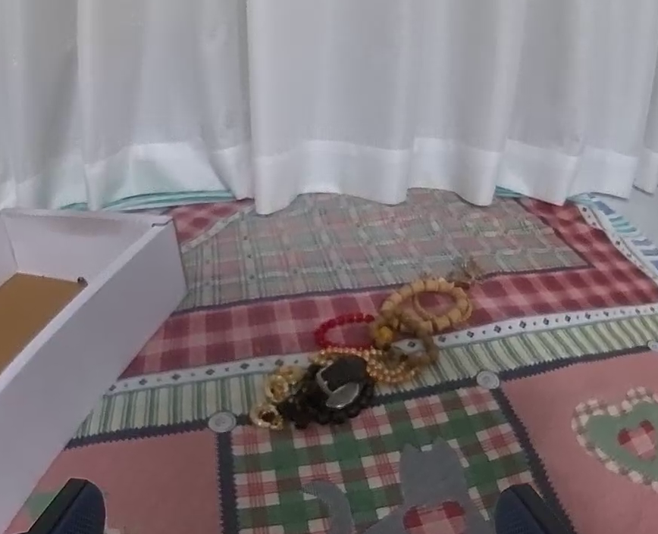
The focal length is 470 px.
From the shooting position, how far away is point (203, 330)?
1.541 ft

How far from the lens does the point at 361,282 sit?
0.544 m

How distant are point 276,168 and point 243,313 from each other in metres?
0.265

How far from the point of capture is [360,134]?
0.696m

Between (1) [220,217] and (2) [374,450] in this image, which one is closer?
(2) [374,450]

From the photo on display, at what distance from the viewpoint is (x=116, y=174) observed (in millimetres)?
724

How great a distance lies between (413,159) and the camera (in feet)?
2.478

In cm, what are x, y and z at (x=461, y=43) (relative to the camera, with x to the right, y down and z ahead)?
(20.6, -35.5, 65.2)

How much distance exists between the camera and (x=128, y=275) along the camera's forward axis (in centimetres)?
41.2

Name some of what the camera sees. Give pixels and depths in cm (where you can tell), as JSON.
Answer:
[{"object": "red bead bracelet", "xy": [339, 320]}, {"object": "white curtain", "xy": [302, 41], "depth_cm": 61.7}]

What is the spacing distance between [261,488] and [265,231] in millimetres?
397

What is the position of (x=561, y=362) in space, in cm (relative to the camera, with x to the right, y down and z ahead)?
(23.8, 8.8, 42.9)

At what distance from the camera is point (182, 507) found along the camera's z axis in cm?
29.8

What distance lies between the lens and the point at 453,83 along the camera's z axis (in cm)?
68.7

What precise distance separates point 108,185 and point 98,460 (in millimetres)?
526

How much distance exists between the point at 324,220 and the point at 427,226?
148mm

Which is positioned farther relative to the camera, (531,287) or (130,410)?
(531,287)

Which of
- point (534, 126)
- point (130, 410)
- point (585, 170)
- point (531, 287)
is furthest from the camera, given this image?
point (585, 170)
